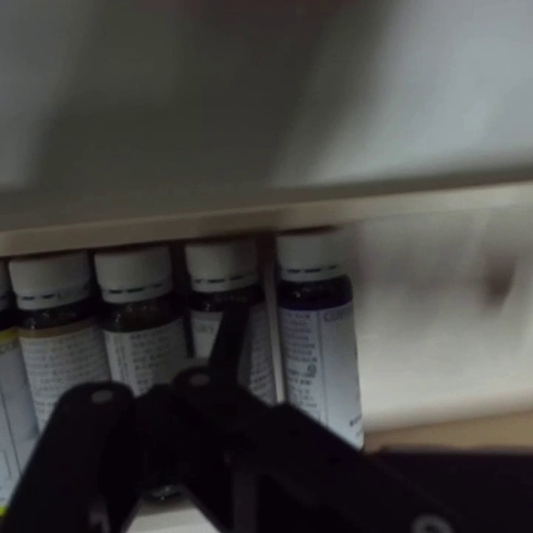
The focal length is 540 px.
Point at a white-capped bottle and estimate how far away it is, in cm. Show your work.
Position in the image: (57, 326)
Endpoints: (21, 345), (100, 331)
Size in pixels = √((100 − 21)² + (345 − 331)²) = 80 px
Real size ≈ 2.2 cm
Depth = focal length × real size ÷ size in pixels = 540 × 2.2 ÷ 80 = 14.8 cm
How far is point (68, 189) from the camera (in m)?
0.169
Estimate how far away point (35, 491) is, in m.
0.083
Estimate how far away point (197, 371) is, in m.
0.116
